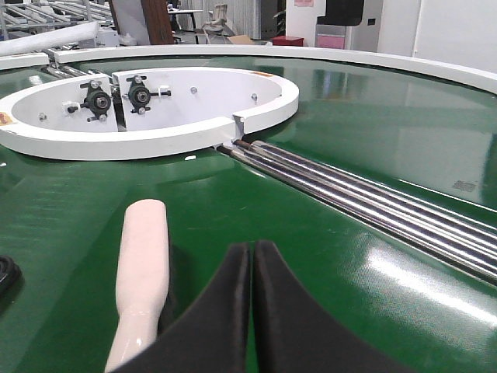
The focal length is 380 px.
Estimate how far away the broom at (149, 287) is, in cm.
28.5
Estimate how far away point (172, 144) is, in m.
0.60
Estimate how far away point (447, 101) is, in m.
0.91
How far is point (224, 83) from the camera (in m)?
1.10
